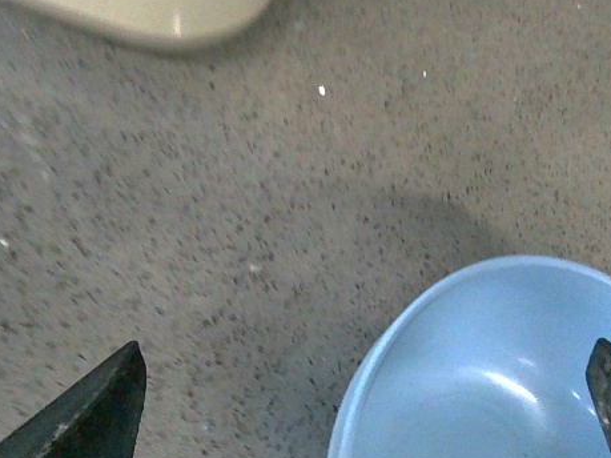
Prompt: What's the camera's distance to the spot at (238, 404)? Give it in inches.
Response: Approximately 6.7 inches

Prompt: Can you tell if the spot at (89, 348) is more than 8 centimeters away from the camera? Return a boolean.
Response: True

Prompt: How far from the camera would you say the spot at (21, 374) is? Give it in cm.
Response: Approximately 15.4 centimeters

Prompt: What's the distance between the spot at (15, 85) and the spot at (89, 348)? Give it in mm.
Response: Approximately 96 millimeters

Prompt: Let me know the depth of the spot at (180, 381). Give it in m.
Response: Approximately 0.166 meters

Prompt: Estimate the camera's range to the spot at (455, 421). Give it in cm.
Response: Approximately 17.8 centimeters

